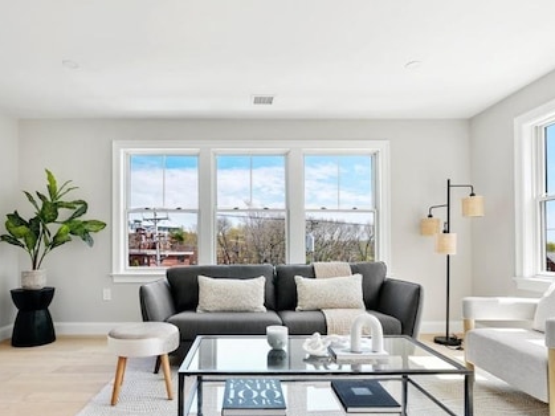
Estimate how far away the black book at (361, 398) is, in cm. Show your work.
Opposite edges: (330, 383), (400, 410)
Actual span ≈ 34.7 cm
Span in pixels = √((400 - 330)² + (410 - 383)²) = 75 px
Focal length ≈ 400 px
Distance = focal length × actual span / span in pixels = 400 × 34.7 / 75 = 185.1 cm
